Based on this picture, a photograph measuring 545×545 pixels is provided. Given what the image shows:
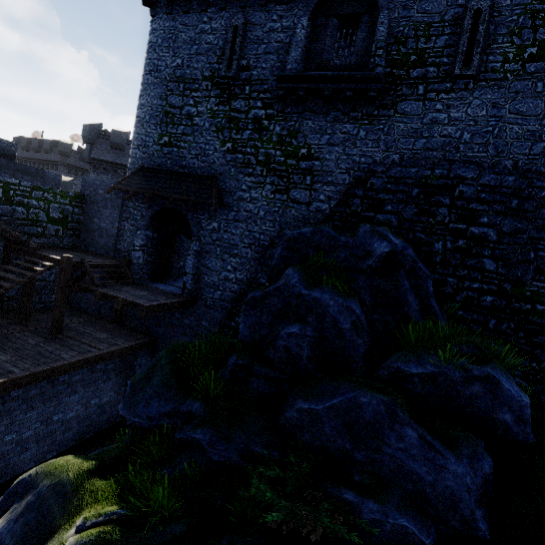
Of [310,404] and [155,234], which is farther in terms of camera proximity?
[155,234]

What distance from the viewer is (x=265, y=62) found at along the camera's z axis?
13.2 meters

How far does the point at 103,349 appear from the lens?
13.0m

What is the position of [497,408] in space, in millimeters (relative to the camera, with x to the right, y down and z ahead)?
(4886, 2949, 6767)

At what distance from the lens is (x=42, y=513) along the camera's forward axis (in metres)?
7.47

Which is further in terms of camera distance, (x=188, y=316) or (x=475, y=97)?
(x=188, y=316)

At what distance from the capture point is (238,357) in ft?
30.6

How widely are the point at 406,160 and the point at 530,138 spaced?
3.70 m

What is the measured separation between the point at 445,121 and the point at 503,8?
3.85 m

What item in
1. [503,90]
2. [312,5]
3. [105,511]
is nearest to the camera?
[105,511]

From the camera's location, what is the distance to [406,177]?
35.4ft

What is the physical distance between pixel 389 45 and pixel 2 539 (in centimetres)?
1777

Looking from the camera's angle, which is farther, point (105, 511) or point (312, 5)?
point (312, 5)

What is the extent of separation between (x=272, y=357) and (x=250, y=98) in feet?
35.7

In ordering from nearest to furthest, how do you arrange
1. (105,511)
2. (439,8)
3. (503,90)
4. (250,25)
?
1. (105,511)
2. (503,90)
3. (439,8)
4. (250,25)

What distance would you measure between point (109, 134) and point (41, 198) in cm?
2423

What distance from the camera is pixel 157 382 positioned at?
954 cm

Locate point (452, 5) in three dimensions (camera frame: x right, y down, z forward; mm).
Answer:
(6205, -9189, 10424)

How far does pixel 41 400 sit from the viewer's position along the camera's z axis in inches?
463

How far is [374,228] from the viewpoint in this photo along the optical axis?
9458mm

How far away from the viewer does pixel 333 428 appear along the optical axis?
6.93 m

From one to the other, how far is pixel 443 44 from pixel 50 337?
18378mm

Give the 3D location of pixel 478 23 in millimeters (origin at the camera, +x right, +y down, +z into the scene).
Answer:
(6850, -8272, 10034)
